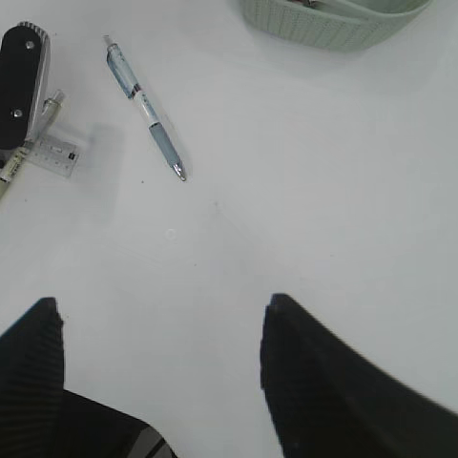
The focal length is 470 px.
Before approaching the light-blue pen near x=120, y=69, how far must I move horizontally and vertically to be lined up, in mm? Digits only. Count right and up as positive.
-28, +15

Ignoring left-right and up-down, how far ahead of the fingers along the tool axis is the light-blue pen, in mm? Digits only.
337

